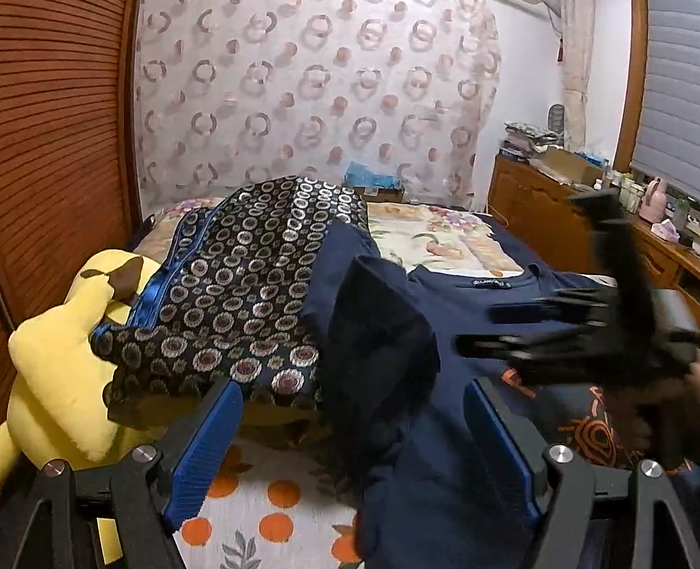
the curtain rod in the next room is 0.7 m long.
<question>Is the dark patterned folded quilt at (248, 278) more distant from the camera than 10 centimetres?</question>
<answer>yep</answer>
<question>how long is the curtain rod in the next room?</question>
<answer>it's 0.7 m long.</answer>
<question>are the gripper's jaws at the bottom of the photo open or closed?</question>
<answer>the gripper is open, with a wide gap between its jaws.</answer>
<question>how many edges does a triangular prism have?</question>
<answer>nine edges</answer>
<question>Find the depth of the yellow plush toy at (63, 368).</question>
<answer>about 28.0 centimetres</answer>
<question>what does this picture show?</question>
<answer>a bedroom seen past a gripper's blue-padded jaws, with a navy top and a dark patterned quilt on a bed, a yellow plush toy on the left and a cluttered wooden cabinet on the right.</answer>
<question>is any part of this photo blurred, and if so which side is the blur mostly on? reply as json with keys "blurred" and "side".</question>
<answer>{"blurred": true, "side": "right"}</answer>
